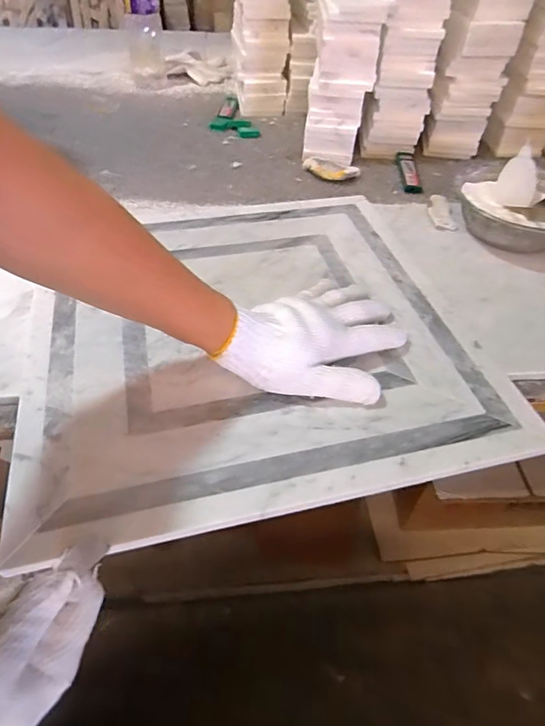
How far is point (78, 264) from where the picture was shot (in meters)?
0.285

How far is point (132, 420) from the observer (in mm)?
373

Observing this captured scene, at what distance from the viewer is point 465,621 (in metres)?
1.053

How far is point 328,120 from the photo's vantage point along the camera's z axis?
27.52 inches

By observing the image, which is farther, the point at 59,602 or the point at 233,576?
the point at 233,576

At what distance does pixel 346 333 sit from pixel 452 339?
0.373ft

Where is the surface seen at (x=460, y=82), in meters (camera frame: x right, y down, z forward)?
(0.275, -0.411, 0.696)

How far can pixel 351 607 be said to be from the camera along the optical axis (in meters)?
1.064

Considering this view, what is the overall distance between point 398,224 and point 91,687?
1.023 m

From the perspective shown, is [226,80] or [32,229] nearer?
[32,229]

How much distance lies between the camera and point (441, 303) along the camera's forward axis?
0.491m

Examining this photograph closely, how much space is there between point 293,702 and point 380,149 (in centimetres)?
102.8

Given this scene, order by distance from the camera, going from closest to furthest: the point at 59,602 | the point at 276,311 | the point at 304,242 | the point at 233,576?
the point at 59,602
the point at 276,311
the point at 304,242
the point at 233,576

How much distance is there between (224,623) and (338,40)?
3.605 ft

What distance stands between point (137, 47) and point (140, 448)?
989 millimetres

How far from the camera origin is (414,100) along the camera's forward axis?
27.43 inches

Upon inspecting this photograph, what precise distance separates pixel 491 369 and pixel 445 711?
2.826ft

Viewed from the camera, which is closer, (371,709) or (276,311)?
(276,311)

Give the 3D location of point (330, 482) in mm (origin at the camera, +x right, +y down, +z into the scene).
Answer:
(41, 84, 346)

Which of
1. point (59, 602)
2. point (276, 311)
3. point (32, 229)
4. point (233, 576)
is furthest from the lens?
point (233, 576)

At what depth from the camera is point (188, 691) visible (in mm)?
981

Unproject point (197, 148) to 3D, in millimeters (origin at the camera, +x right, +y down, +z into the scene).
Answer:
(-121, -346, 769)

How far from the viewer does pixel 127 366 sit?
41.5cm
